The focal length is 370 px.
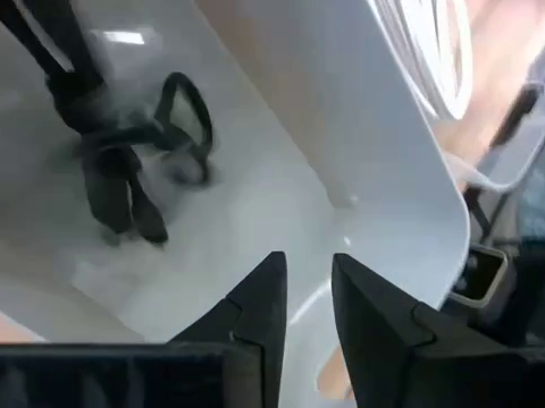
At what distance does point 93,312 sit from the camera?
0.493ft

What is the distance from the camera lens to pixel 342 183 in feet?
0.672

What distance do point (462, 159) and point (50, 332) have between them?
11.94 inches

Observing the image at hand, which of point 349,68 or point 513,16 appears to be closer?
point 349,68

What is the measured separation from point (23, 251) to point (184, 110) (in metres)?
0.086

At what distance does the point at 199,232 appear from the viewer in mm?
178

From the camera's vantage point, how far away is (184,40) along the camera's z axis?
163 millimetres

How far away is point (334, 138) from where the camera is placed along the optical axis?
0.182m

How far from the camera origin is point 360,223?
7.86 inches

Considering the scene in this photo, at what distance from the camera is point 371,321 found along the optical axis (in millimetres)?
68

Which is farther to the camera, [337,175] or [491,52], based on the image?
[491,52]

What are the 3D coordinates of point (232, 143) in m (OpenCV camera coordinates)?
(-0.020, -0.030, 0.182)

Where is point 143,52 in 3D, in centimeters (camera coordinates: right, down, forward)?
(-5.4, -6.4, 15.4)

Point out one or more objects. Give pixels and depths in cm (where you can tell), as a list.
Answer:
- white bin [385,149]: 16.3 cm
- short black cable [175,137]

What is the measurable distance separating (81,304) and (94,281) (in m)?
0.010

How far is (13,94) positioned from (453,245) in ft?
0.614

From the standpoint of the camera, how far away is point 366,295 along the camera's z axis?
0.073 m

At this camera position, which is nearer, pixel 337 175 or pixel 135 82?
pixel 135 82
